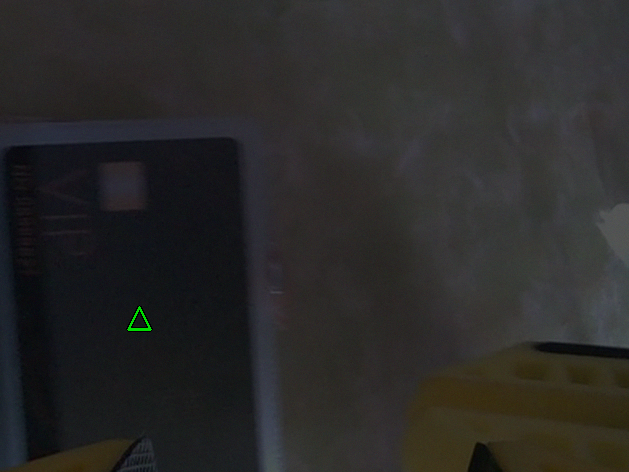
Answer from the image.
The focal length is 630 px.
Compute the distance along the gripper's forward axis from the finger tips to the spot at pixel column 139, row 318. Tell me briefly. 1.9 inches from the fingertips.
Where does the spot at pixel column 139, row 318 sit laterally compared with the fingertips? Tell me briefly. 1.6 inches to the left, roughly.
